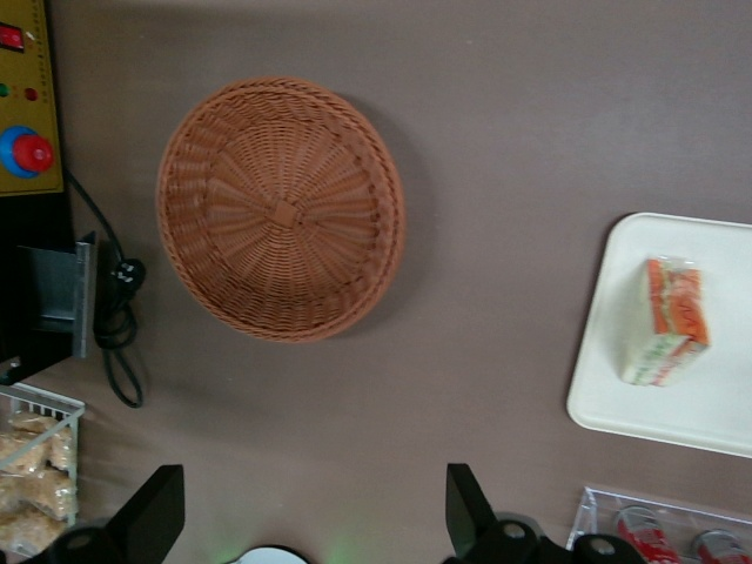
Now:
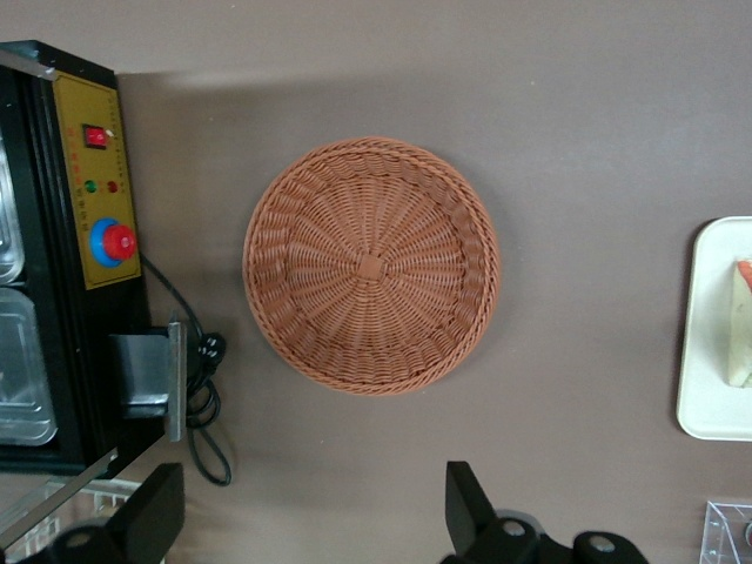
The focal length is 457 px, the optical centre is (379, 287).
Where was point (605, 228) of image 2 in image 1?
[524, 206]
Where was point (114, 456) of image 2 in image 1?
[16, 364]
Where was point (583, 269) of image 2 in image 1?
[497, 245]
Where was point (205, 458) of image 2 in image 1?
[118, 379]
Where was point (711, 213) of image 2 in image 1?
[632, 206]
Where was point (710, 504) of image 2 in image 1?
[586, 489]
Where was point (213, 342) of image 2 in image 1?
[129, 268]
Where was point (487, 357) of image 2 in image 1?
[393, 320]
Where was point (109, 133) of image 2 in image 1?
[30, 36]
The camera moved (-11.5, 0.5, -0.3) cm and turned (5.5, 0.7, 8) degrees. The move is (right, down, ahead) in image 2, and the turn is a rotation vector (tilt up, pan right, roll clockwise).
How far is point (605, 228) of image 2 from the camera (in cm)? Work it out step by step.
Match in image 1: (524, 206)
Lens distortion: small
With the camera's turn undone = (524, 206) rotated by (-5.5, -0.7, -8) degrees = (506, 232)
Disparity in x = 506 − 605 = -99 px
Pixels from centre = 506 − 379 = 127 px
Depth = (focal length × move right − pixels from centre × move ahead) ÷ disparity = (457 × (-11.5) − 127 × (-0.3)) ÷ (-99) = (-5255.5 − (-38.1)) ÷ (-99) = -5217.4 ÷ (-99) = 52.7 cm
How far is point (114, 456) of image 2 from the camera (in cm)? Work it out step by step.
Match in image 1: (16, 364)
Lens distortion: small
With the camera's turn undone = (16, 364) rotated by (-5.5, -0.7, -8) degrees = (15, 463)
Disparity in x = 15 − 114 = -99 px
Pixels from centre = 15 − 379 = -364 px
Depth = (focal length × move right − pixels from centre × move ahead) ÷ disparity = (457 × (-11.5) − (-364) × (-0.3)) ÷ (-99) = (-5255.5 − 109.2) ÷ (-99) = -5364.7 ÷ (-99) = 54.2 cm
